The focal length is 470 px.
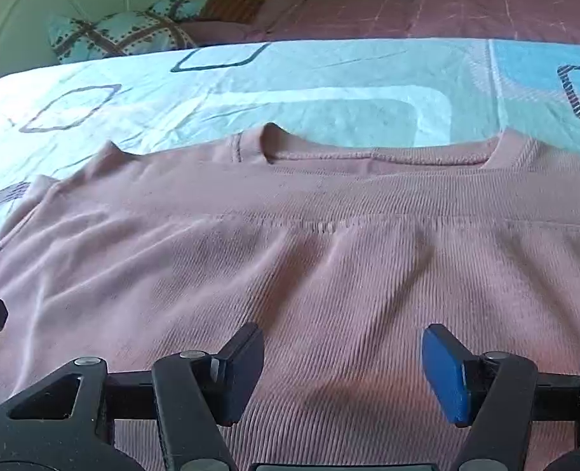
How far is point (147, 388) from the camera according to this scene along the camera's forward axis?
0.090 meters

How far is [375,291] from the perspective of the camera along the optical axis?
8.17 inches

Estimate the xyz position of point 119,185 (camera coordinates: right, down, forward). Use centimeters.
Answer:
(-12.4, -3.5, 32.9)

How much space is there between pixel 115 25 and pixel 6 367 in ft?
4.072

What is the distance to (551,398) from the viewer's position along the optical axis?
0.262 feet

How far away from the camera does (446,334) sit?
116 mm

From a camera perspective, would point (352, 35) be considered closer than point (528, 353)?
No

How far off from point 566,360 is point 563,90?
27.3 centimetres

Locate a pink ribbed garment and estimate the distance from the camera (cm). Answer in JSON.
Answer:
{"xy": [345, 251], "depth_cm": 22.8}

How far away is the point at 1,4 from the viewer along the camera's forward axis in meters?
0.965

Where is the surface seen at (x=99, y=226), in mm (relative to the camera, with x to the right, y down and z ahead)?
(-122, -5, 286)

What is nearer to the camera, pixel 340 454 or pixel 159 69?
pixel 340 454

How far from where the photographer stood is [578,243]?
210 mm

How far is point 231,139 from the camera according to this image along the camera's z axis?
1.138 feet

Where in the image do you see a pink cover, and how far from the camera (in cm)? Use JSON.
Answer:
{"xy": [472, 9], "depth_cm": 119.2}

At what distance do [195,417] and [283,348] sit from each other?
12.6cm

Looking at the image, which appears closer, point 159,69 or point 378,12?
point 159,69

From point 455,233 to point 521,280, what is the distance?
42 millimetres

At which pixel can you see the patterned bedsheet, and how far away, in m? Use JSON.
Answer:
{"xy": [345, 85], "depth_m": 0.401}

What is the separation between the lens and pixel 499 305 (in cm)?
18.9
